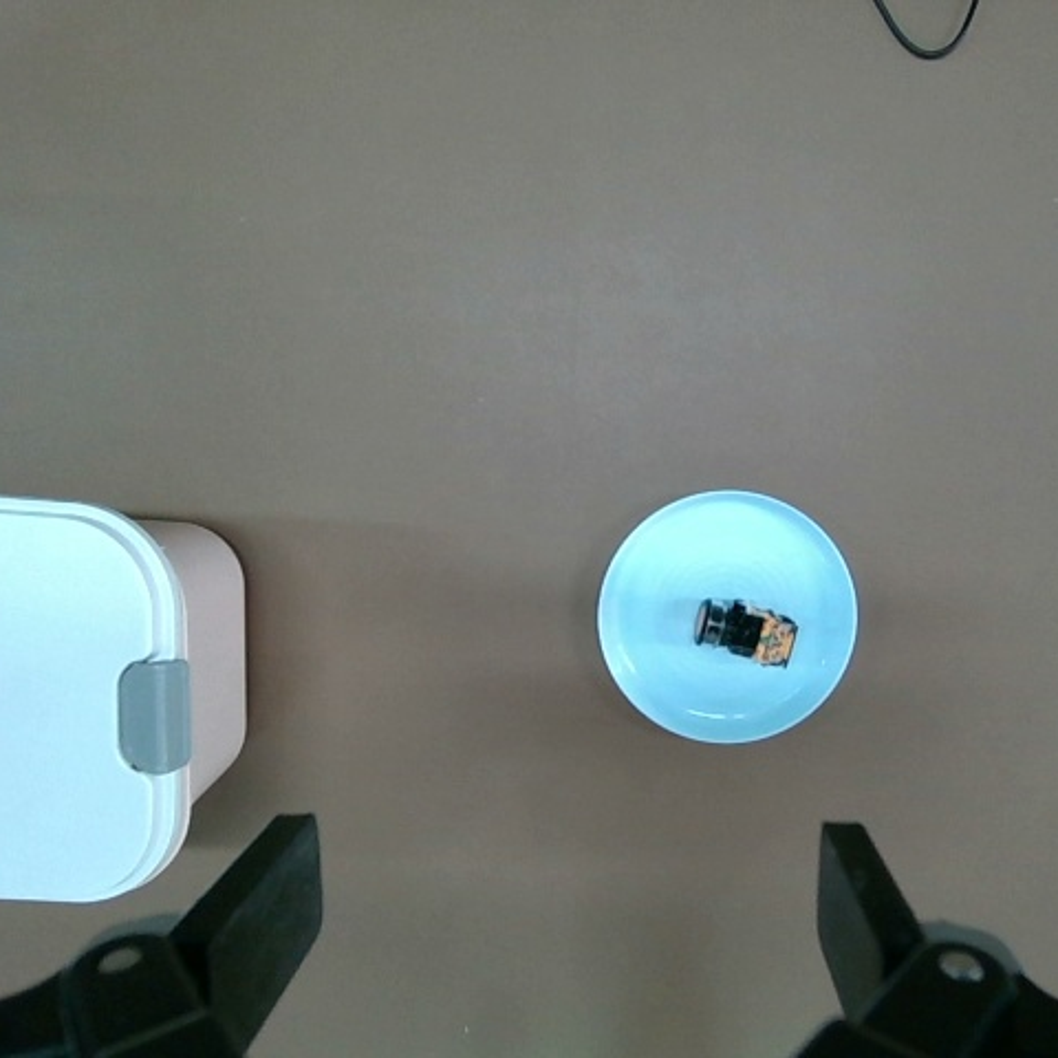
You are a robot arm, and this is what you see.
Would the blue plate @ (713, 545) have to shift to the right or to the left to be centred horizontally in the shot? Left.
quick one: does the box @ (82, 627) move right or left to get to the blue plate @ (713, 545)? Right.
Is the 8 cm opening of the gripper wide enough for the blue plate @ (713, 545)? Reply YES or NO. NO.
